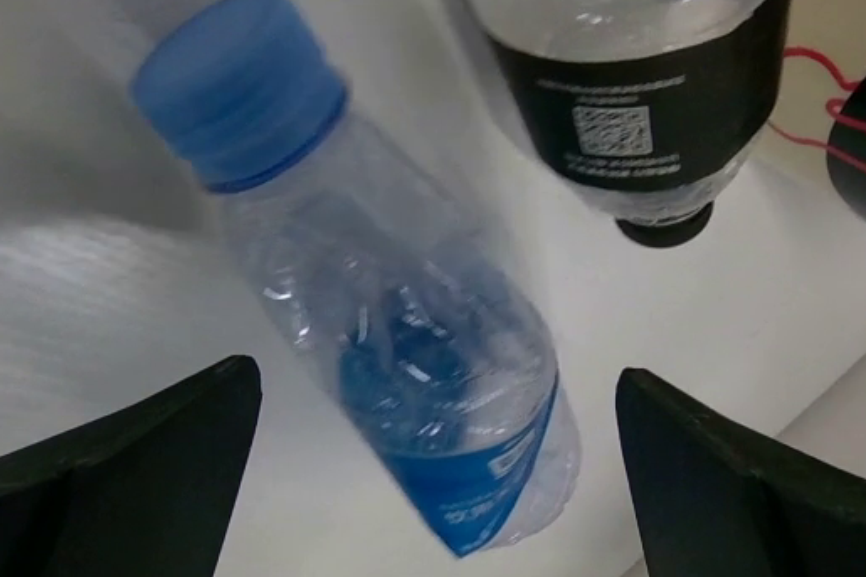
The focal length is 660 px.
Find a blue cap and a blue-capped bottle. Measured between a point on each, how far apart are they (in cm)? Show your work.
Blue cap: at (242, 93), depth: about 12.7 cm
Blue-capped bottle: at (369, 269), depth: about 17.2 cm
Difference across the image: about 3.7 cm
Depth difference = 17.2 - 12.7 = 4.5 cm
Straight-line distance = sqrt(difference across the image^2 + depth difference^2) = sqrt(3.7^2 + 4.5^2) = 5.8 cm
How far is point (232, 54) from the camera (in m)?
0.12
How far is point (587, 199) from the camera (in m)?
0.17
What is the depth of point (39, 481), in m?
0.07
